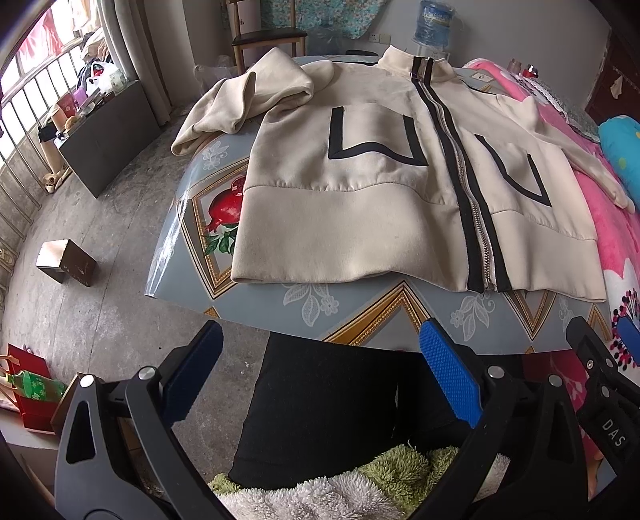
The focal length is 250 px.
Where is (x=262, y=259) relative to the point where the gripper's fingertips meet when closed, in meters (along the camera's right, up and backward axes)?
(-0.046, 0.032, -0.056)

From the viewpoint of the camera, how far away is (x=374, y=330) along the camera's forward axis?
0.580 feet

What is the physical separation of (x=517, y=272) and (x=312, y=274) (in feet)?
0.631

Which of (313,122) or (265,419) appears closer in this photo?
(265,419)

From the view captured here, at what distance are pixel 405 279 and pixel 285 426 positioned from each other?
6.24 inches

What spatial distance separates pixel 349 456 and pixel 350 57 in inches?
29.53

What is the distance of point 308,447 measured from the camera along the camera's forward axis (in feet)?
0.514

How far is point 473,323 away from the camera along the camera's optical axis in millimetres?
173

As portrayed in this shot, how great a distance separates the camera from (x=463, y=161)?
0.257 m

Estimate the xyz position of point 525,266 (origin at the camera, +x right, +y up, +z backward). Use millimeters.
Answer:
(196, -11, -178)

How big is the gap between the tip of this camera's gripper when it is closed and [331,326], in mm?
53

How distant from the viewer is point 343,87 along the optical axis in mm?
363

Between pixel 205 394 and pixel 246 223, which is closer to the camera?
pixel 246 223

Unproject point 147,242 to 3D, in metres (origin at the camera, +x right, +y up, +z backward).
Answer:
(-0.656, 0.047, -0.759)

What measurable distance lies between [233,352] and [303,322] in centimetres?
53.0

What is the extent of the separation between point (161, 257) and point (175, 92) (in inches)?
68.17

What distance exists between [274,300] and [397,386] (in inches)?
5.77

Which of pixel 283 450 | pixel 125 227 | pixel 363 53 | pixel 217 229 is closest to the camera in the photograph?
pixel 283 450

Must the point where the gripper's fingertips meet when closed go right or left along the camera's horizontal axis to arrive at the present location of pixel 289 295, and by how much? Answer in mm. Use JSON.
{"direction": "left", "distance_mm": 25}

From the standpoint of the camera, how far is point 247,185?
0.721 ft

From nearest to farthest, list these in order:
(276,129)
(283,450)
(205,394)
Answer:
(283,450) < (276,129) < (205,394)

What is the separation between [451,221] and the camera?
20.9cm

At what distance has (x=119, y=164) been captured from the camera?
939mm

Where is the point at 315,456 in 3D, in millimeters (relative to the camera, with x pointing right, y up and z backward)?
(-5, -167, -153)

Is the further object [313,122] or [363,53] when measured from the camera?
[363,53]

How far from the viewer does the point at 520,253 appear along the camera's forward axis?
0.182m

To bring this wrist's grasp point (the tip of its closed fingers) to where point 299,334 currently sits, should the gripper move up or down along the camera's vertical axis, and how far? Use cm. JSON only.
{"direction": "down", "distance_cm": 2.5}
